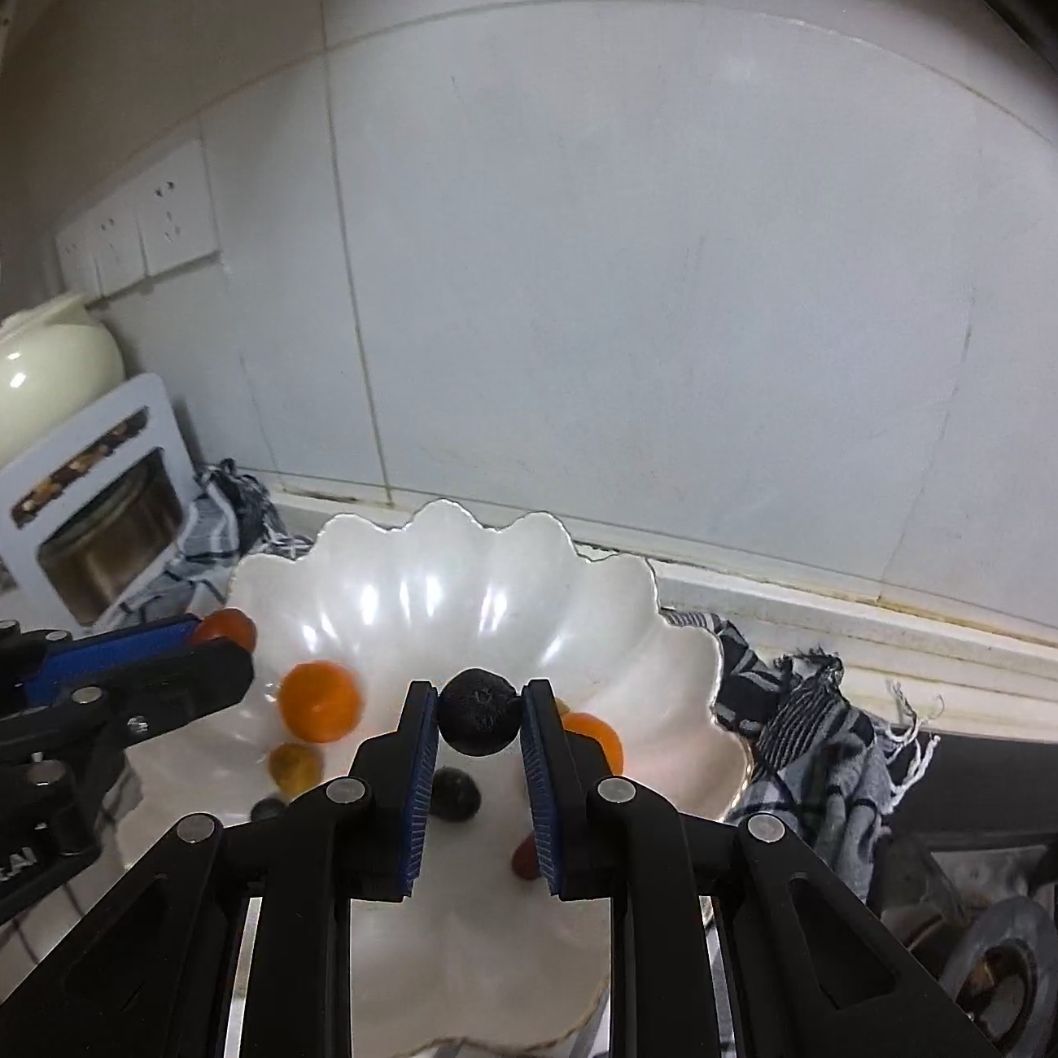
[request] farther from camera: the white scalloped bowl or the dark round fruit at pixel [478, 710]?
[reply] the white scalloped bowl
[request] I'm wondering whether the dark round fruit at pixel [478, 710] is less wide than 3.9cm.
[reply] yes
